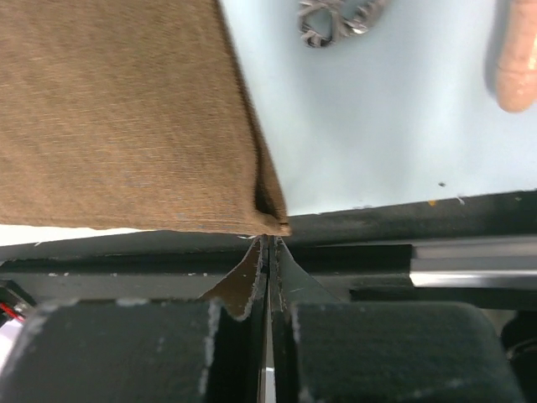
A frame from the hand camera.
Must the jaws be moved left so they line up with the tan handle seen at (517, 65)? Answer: No
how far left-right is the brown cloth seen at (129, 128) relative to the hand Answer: Left 70 mm
